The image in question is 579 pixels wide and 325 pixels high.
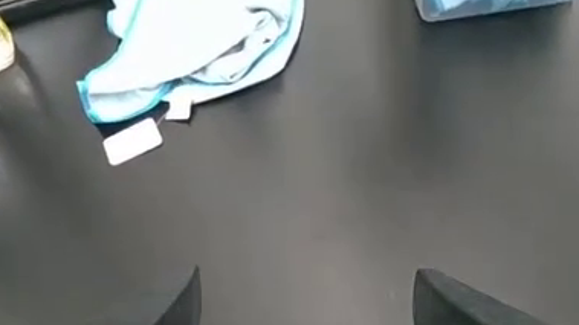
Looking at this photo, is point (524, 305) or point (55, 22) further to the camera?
point (55, 22)

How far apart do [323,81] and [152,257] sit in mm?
224

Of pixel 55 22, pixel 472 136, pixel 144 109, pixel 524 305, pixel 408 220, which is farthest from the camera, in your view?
pixel 55 22

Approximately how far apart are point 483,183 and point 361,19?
22.5 centimetres

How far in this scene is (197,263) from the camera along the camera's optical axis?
366 millimetres

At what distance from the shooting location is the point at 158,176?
0.423 meters

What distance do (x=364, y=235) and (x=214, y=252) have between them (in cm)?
11.3

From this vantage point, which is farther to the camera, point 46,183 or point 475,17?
point 475,17

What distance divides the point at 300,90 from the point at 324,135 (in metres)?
0.059

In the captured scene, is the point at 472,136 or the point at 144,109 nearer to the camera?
the point at 472,136

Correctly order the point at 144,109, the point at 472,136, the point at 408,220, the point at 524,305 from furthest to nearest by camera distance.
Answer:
1. the point at 144,109
2. the point at 472,136
3. the point at 408,220
4. the point at 524,305

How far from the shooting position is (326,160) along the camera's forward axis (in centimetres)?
41.2

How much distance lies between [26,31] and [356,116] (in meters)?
0.412

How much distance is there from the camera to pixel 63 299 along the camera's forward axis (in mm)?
360

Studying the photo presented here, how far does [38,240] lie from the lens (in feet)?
1.297

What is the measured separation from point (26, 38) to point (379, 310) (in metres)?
0.503

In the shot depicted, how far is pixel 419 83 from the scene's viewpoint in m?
0.453

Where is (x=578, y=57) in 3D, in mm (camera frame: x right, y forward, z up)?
(251, 450, 91)

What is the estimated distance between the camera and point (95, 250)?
0.383 meters

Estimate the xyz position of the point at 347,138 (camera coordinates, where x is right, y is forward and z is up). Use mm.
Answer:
(48, 424, 20)

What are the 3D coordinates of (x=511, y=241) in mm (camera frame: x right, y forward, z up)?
(155, 350, -56)

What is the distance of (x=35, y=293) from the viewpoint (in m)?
0.365

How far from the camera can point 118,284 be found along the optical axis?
1.190 feet
